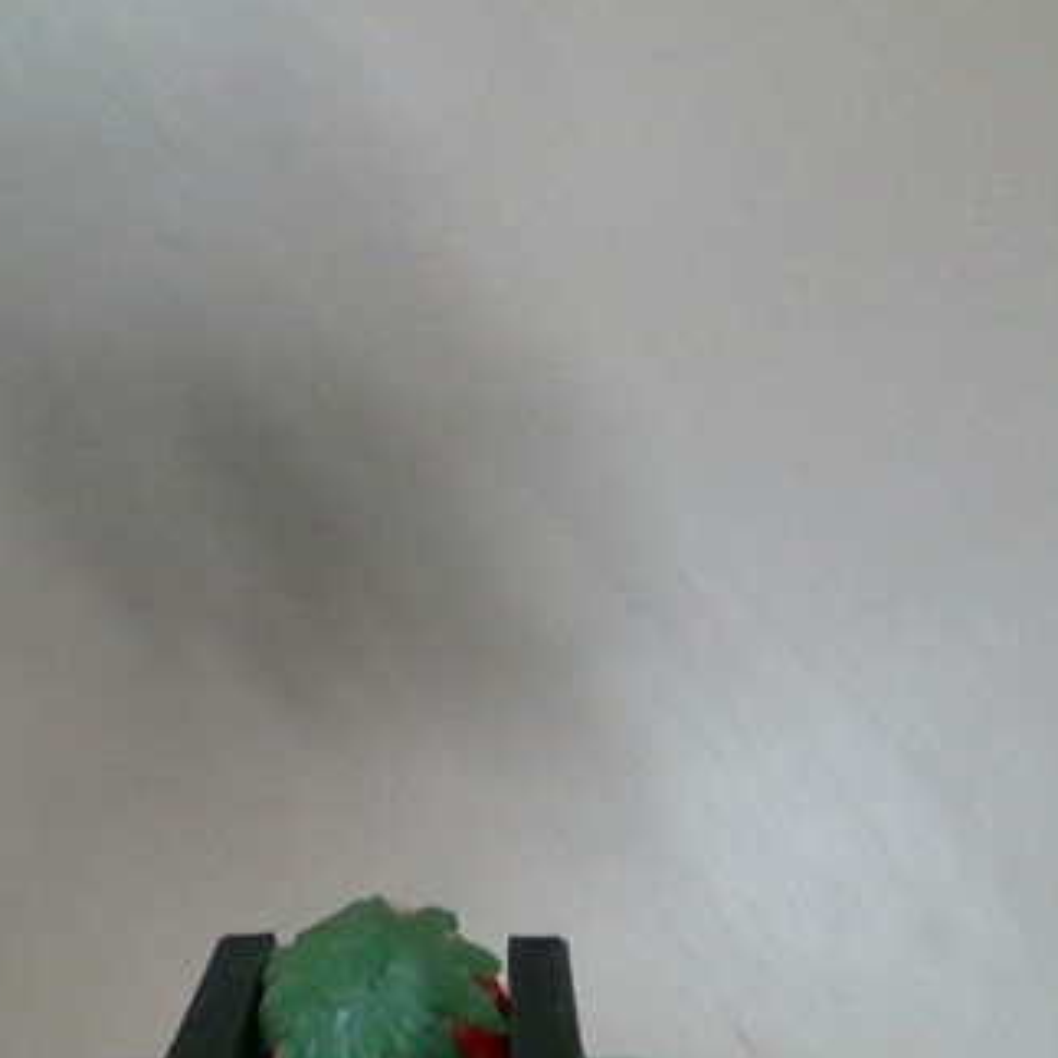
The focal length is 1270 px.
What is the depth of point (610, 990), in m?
0.277
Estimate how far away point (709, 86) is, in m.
0.274
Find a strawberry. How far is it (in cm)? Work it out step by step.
Pixel: (384, 1007)
Edge pixels: (271, 1054), (507, 1047)
Size in the image = sqrt((507 - 271)^2 + (1054 - 1047)^2) = 236 px
Actual size: about 2.5 cm
Distance = focal length * actual size / size in the image = 1270 * 2.5 / 236 = 13.5 cm
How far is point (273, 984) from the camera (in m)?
0.141
